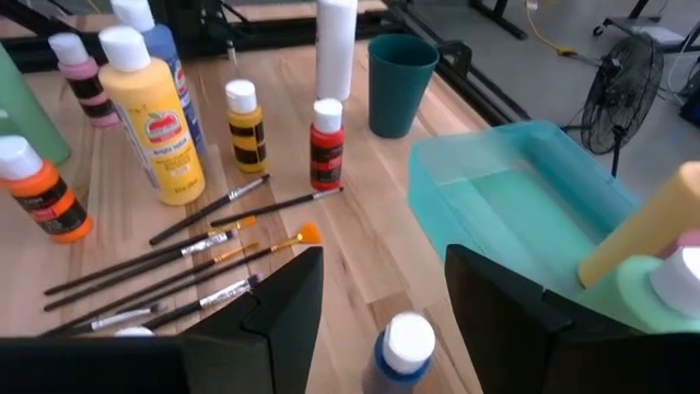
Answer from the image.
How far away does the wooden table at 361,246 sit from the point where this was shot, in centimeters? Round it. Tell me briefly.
Close to 35 cm.
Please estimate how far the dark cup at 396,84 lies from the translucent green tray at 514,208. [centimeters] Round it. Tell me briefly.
roughly 19 cm
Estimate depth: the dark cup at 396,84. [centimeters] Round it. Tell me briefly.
About 39 cm from the camera.
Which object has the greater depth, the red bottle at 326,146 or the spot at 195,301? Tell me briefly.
The red bottle at 326,146 is the more distant one.
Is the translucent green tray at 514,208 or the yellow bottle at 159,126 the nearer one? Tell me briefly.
The yellow bottle, I think.
